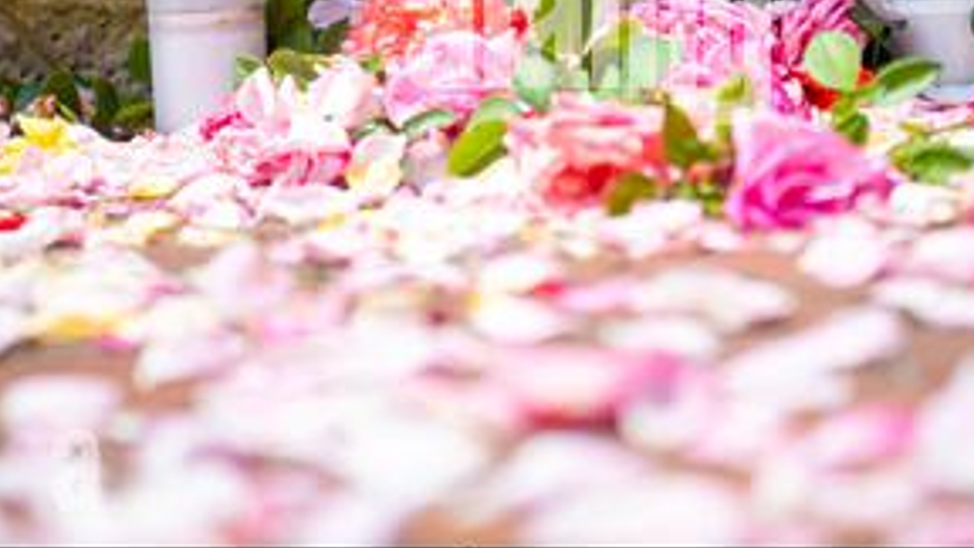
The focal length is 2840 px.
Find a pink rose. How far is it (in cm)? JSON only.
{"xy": [292, 126], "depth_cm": 164.8}
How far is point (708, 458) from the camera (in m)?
1.21
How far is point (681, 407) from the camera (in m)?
1.23
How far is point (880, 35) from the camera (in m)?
1.83
